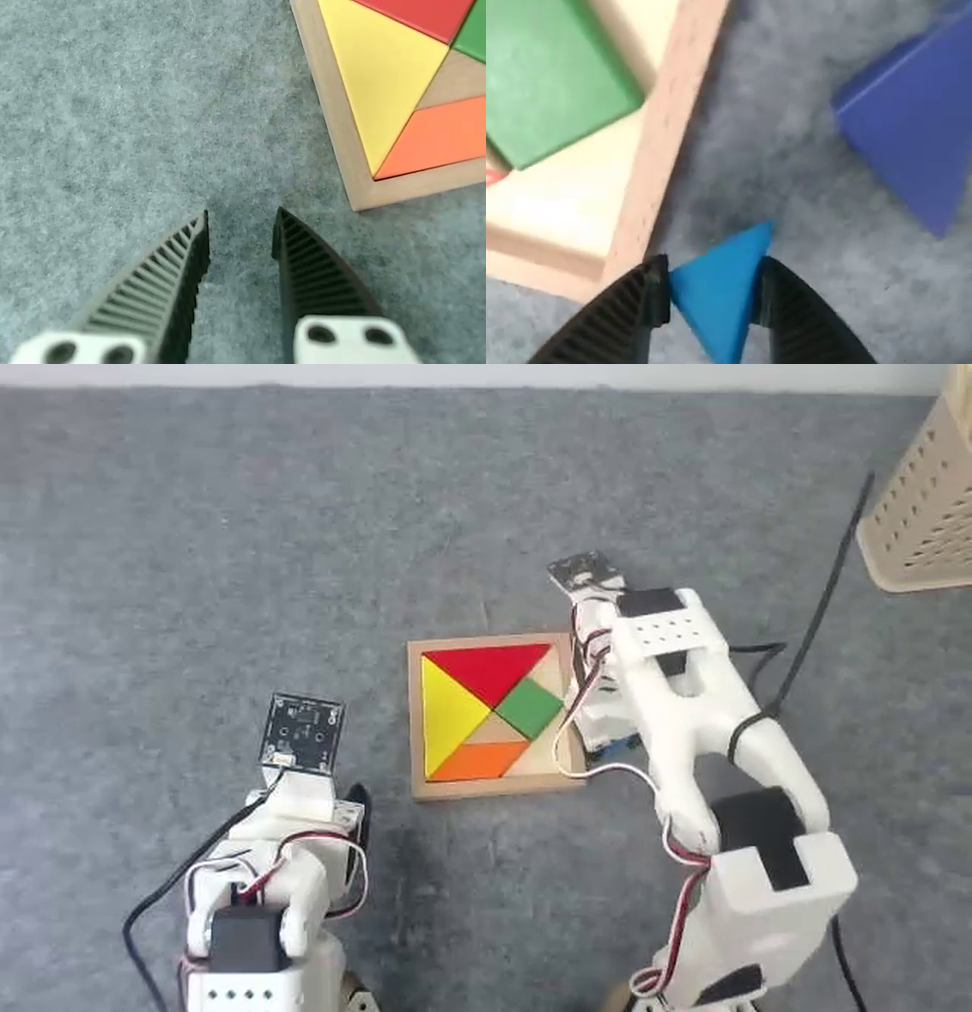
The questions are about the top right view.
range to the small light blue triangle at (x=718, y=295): 114 mm.
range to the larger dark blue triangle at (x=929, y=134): 104 mm.
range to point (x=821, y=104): 111 mm.
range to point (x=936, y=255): 130 mm.
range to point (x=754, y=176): 121 mm.
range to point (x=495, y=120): 105 mm.
